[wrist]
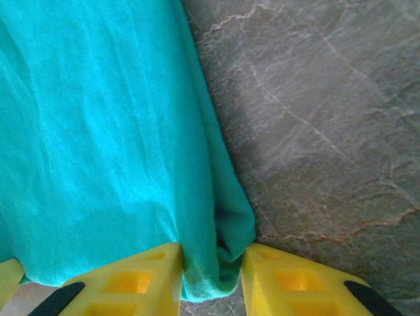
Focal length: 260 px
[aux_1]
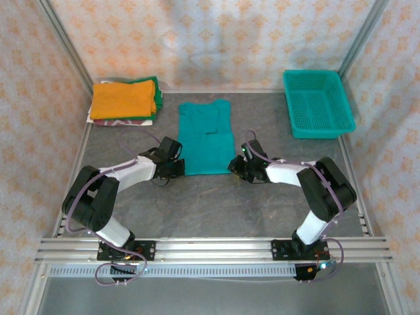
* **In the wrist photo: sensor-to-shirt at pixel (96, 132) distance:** 12.0cm
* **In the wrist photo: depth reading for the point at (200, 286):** 8.6cm
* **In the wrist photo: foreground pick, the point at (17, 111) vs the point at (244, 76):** the point at (244, 76)
